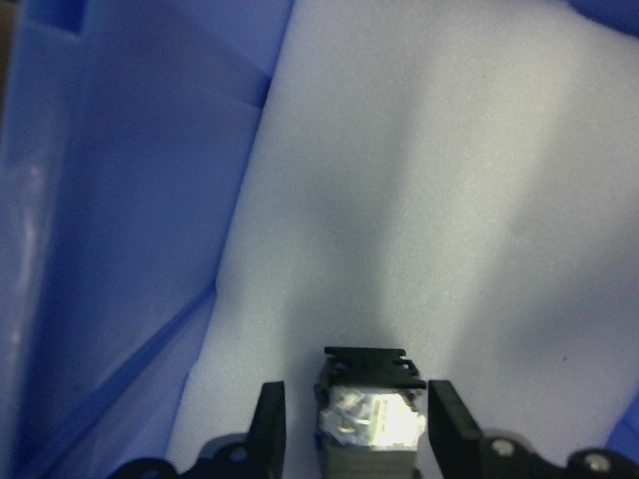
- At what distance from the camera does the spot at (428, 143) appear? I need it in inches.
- 6.8 inches
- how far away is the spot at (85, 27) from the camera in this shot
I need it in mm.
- 65 millimeters
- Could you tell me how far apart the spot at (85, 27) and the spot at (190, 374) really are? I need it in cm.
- 16.0 centimeters
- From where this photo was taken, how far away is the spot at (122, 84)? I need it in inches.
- 3.0 inches
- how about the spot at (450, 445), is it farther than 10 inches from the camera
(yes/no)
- no
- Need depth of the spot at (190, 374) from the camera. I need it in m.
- 0.197 meters
